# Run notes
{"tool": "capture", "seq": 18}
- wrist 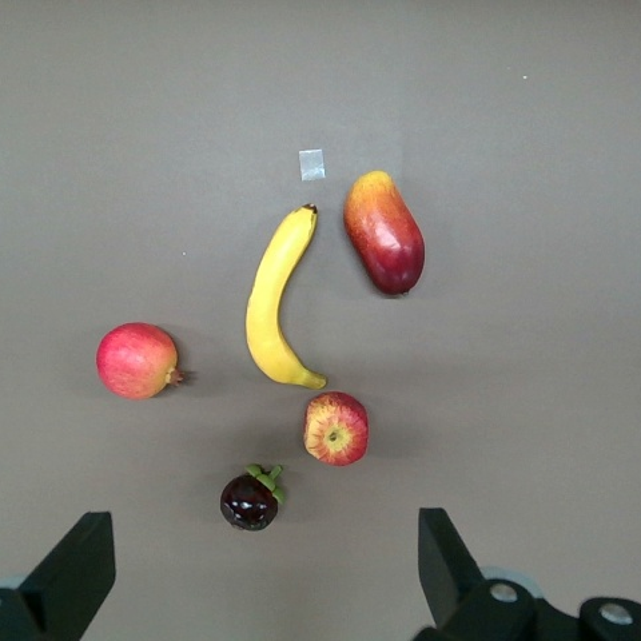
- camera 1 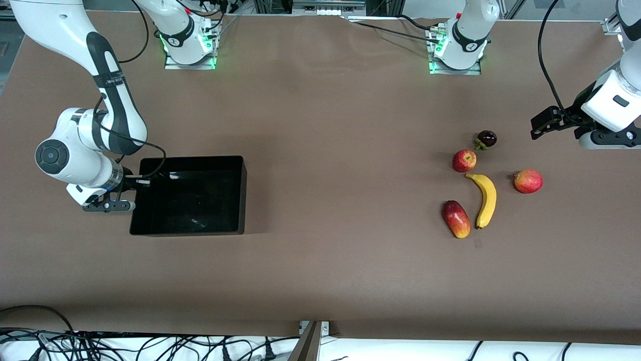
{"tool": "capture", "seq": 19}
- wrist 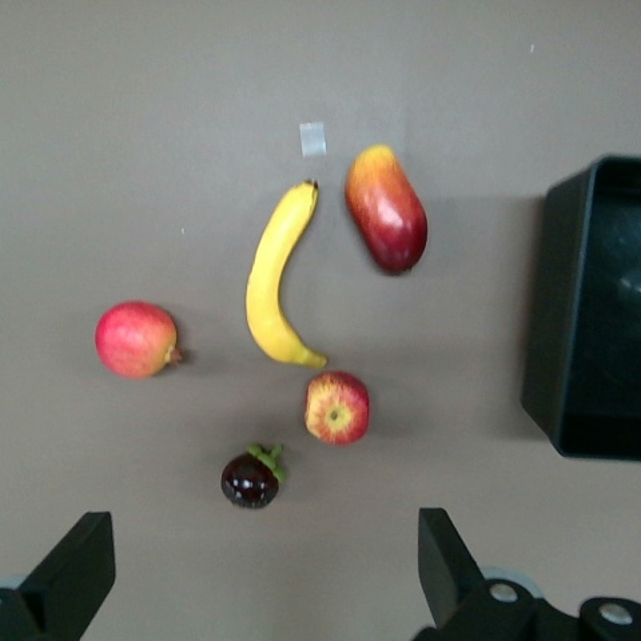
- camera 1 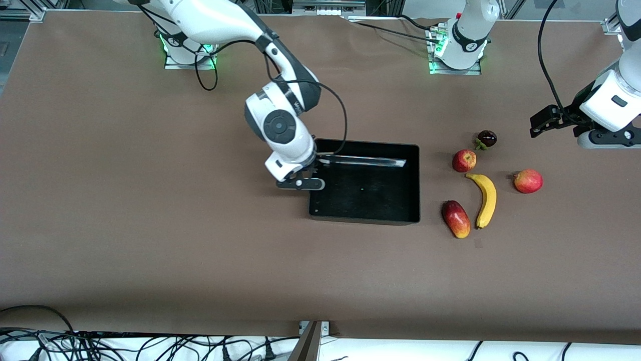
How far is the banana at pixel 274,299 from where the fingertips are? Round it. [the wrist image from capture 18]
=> 0.36m.
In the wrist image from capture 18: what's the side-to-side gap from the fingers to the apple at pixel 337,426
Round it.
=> Right: 0.04m.
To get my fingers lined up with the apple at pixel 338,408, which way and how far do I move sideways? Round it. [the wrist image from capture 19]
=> Right: 0.05m.
